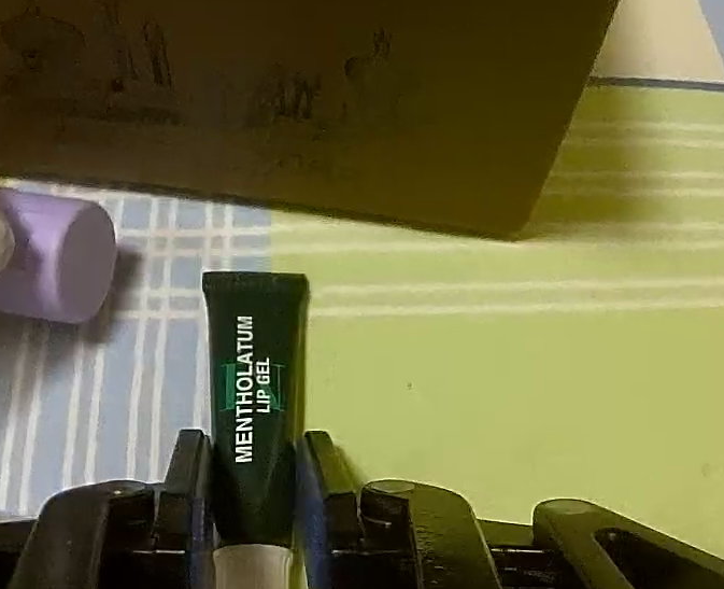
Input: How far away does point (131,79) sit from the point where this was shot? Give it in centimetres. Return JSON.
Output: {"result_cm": 16.2}
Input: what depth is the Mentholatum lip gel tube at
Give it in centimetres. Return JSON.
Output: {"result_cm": 15.5}
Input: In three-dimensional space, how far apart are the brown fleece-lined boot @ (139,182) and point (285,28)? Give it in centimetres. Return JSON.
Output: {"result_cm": null}
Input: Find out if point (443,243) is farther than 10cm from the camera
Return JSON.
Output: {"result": true}
